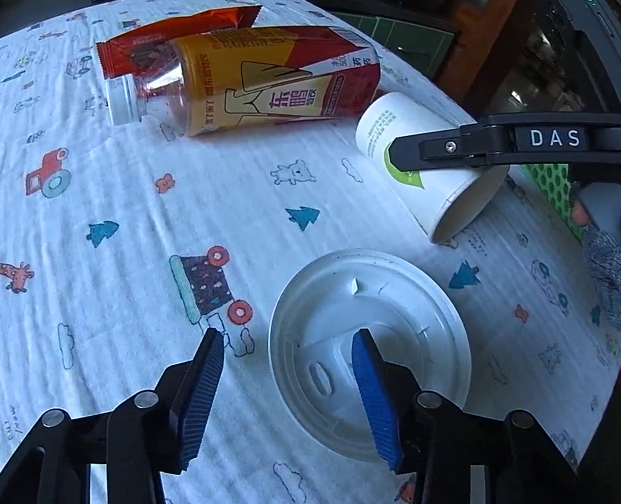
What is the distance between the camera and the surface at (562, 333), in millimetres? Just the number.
185

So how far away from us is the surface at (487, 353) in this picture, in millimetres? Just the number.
161

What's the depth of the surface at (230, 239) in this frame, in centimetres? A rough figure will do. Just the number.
16

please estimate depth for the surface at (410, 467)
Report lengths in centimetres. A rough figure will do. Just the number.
6

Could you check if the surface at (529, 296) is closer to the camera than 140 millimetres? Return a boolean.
false

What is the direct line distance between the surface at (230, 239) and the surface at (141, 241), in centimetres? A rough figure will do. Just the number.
5

